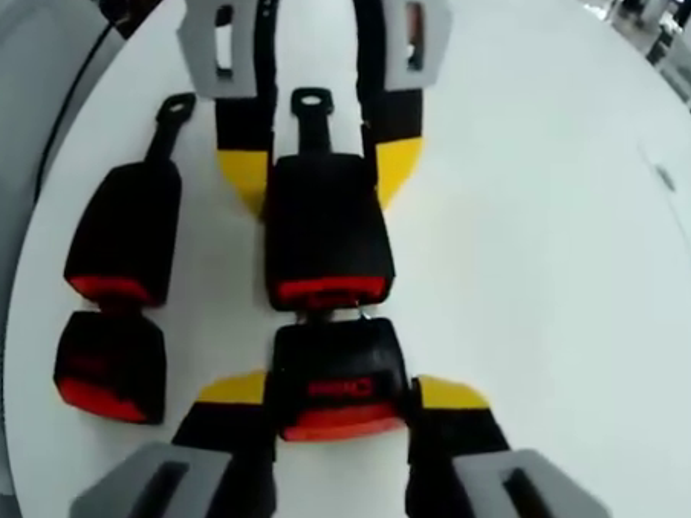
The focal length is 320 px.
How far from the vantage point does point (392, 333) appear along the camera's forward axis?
12.4 cm

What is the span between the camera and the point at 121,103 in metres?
0.195

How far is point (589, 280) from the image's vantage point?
0.538 feet

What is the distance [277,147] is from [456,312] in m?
0.136

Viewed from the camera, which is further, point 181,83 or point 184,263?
point 181,83

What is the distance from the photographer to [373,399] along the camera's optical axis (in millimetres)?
107

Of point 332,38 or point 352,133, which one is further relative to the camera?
point 332,38

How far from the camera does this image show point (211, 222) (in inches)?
6.23

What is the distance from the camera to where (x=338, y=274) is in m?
0.120

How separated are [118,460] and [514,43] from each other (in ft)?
1.691

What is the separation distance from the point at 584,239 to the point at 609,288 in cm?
3.8

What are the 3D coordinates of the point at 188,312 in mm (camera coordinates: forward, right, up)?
(138, -73, -26)

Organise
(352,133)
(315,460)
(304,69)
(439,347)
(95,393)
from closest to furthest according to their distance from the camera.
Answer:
(95,393)
(315,460)
(439,347)
(352,133)
(304,69)

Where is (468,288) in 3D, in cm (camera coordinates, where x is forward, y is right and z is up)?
(15.6, 6.2, -1.5)

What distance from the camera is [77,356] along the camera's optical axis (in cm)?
9.5

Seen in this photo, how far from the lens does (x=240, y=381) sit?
0.317 feet

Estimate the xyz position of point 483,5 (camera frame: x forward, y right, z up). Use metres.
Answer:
(0.347, 0.219, 0.381)

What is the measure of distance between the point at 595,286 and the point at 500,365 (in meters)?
0.094

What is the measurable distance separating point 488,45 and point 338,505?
16.24 inches

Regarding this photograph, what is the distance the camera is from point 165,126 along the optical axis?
0.582ft

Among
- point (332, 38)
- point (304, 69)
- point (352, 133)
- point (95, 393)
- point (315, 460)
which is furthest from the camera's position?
point (332, 38)

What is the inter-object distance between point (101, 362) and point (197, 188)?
10.9cm

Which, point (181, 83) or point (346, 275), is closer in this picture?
point (346, 275)
